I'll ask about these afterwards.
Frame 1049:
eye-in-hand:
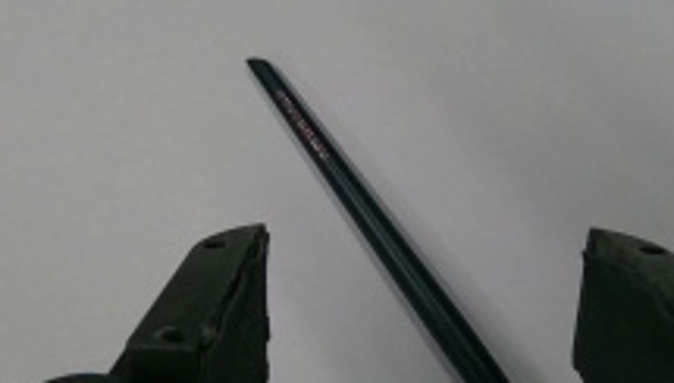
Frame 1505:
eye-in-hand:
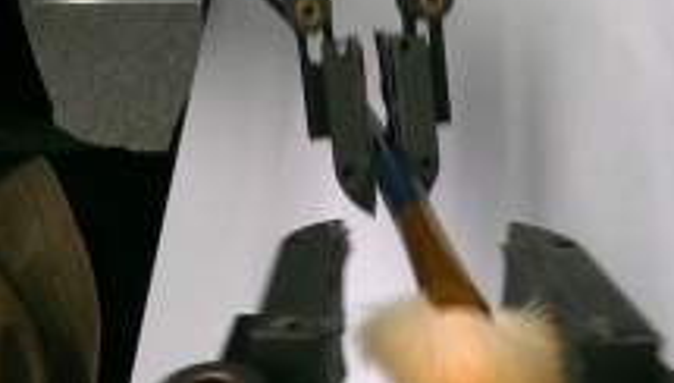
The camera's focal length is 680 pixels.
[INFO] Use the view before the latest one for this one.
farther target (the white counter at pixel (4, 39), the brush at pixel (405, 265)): the white counter
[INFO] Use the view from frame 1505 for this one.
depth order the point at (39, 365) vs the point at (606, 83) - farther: the point at (39, 365)
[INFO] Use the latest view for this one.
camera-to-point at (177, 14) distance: 118.1 cm
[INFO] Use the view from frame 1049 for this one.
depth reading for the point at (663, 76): 16.4 cm
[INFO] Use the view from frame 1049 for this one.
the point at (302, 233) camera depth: 16.5 cm
